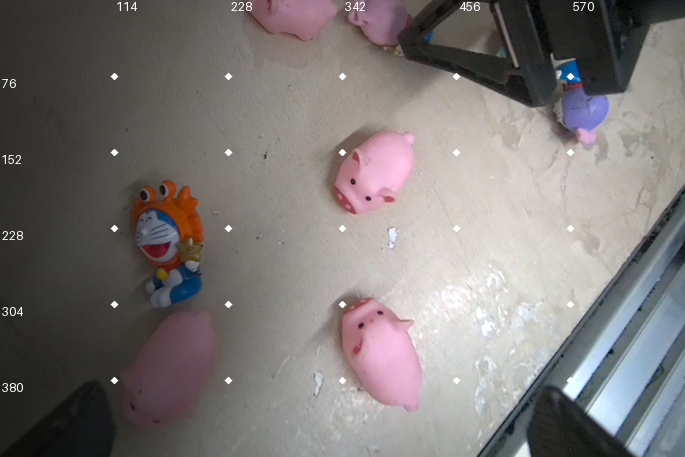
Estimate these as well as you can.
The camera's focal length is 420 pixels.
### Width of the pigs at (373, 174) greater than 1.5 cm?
Yes.

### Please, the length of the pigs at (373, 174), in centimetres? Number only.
4.7

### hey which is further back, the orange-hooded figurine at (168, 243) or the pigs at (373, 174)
pigs

